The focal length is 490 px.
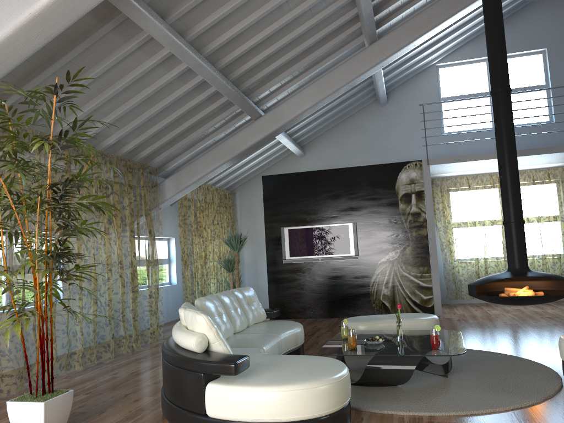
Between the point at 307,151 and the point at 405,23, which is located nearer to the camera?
the point at 405,23

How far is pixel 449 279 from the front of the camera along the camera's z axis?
46.1 ft

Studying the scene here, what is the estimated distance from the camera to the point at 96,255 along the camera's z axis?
31.8 ft

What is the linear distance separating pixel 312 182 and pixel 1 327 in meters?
6.23

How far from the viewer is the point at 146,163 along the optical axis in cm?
749

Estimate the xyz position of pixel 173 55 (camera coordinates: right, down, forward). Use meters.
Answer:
(-1.19, -1.70, 5.34)

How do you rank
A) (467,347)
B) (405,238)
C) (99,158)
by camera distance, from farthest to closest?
(99,158) → (405,238) → (467,347)

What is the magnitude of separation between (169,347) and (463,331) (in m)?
4.33

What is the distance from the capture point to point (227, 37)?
544cm

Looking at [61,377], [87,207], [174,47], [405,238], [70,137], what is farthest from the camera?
[405,238]

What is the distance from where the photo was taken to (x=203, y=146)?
315 inches

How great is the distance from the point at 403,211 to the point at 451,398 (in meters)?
4.95

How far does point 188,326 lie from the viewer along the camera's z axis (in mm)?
3553

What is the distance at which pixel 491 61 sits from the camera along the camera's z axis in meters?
6.07

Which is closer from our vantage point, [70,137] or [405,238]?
[70,137]

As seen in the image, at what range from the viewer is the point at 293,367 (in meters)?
3.28

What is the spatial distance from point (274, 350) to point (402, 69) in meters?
6.91

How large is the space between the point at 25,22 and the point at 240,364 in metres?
2.61

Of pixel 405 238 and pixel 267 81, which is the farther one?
pixel 405 238

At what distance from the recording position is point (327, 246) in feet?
27.9

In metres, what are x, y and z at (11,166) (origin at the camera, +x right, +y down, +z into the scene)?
(-1.61, -0.27, 2.91)

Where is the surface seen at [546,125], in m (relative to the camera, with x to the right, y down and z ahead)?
(5.06, -1.65, 9.35)

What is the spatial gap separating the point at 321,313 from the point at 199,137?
3638 mm
